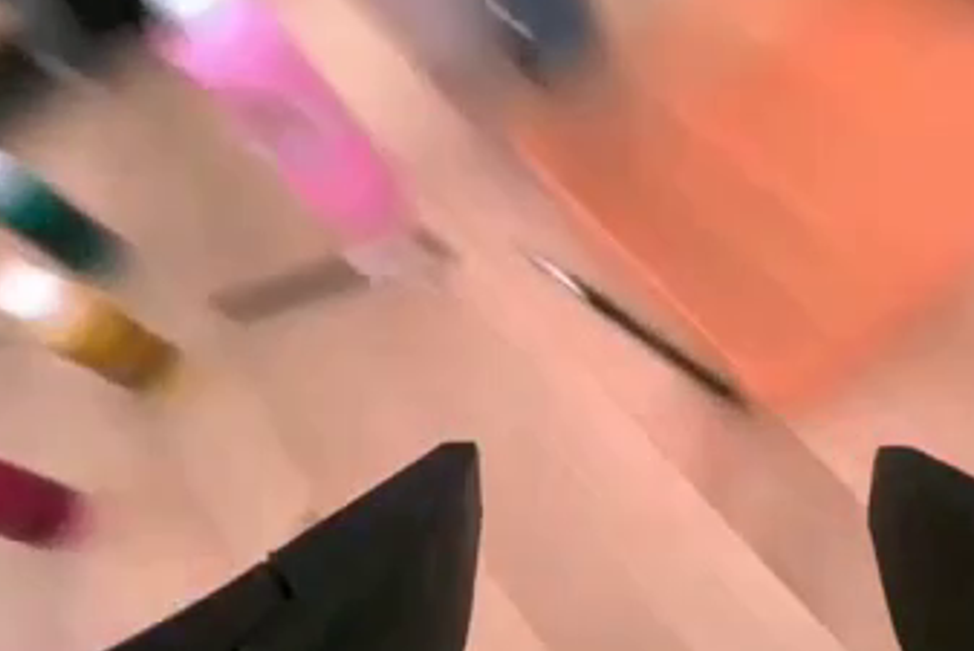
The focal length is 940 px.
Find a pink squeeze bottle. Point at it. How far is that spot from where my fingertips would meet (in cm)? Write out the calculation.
Where the fingertips would meet: at (688, 485), depth ≈ 10.9 cm
Pink squeeze bottle: at (232, 47), depth ≈ 41.1 cm
Forward = object depth − fingertip depth = 41.1 − 10.9 = 30.2 cm
Right of the fingertips ≈ -17.1 cm
Down from the fingertips ≈ -14.0 cm
Total distance = √(forward² + right² + down²) = √(30.2² + (-17.1)² + (-14.0)²) = 37.4 cm
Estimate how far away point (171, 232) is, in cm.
55.9
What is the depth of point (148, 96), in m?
0.620
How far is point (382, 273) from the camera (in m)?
0.506
